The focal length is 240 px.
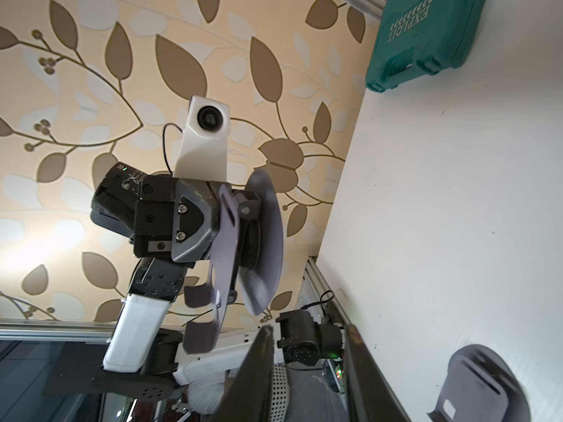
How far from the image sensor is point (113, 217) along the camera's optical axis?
30.3 cm

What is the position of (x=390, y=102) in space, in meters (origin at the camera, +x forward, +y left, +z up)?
(0.508, -0.250, 0.229)

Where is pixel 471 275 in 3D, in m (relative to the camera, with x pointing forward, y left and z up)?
(0.279, -0.244, -0.078)

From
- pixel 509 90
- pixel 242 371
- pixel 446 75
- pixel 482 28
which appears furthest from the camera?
pixel 446 75

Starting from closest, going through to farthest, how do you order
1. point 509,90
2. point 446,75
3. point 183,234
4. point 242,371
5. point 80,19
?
1. point 242,371
2. point 183,234
3. point 509,90
4. point 446,75
5. point 80,19

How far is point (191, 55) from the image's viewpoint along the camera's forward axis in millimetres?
611

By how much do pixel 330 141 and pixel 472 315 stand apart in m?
0.557

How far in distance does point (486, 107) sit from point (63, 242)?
0.967 m

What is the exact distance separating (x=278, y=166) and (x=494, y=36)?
53.0 cm

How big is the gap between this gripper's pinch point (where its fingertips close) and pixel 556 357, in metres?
0.273

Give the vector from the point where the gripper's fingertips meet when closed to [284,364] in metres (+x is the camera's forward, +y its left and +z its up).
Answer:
(0.389, 0.003, -0.239)

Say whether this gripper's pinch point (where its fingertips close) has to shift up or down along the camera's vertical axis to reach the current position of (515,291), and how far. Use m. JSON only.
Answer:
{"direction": "down", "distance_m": 0.032}

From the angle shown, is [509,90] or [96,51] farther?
[96,51]

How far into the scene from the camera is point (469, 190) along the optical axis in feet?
0.978

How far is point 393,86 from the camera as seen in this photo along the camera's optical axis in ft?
1.601

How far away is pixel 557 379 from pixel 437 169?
10.41 inches

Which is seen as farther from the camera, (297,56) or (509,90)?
(297,56)

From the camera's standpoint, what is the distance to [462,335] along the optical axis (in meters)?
0.279

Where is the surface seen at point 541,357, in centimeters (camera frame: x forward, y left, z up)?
(20.3, -25.1, -13.2)

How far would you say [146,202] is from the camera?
22.2 cm

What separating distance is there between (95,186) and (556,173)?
88.6 cm

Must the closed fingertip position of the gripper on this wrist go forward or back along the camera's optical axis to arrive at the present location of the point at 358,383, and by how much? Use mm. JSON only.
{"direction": "back", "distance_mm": 28}

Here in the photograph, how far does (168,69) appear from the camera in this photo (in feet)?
2.018

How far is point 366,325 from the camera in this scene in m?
0.468

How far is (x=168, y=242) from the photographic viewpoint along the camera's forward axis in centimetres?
23.2

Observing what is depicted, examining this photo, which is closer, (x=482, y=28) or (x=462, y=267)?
(x=462, y=267)

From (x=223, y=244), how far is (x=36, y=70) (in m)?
0.733
